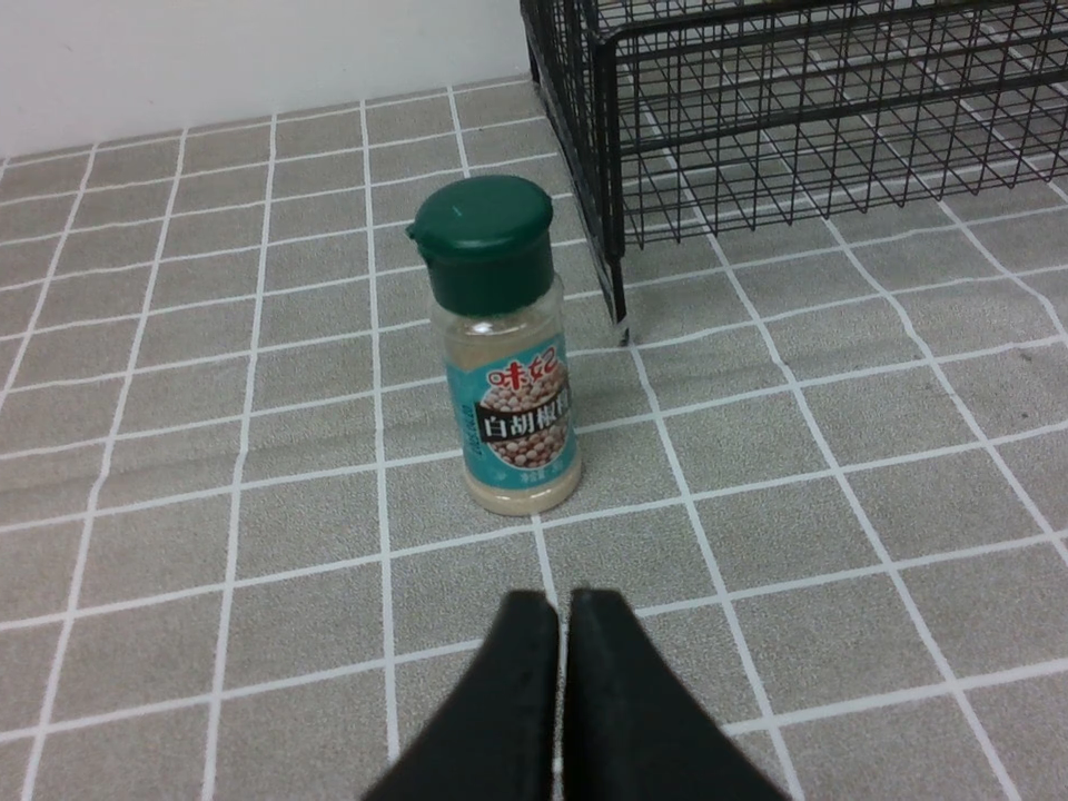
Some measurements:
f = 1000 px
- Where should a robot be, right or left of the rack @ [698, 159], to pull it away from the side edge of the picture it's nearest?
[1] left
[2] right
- [1] left
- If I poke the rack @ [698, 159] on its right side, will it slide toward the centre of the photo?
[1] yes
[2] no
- [1] yes
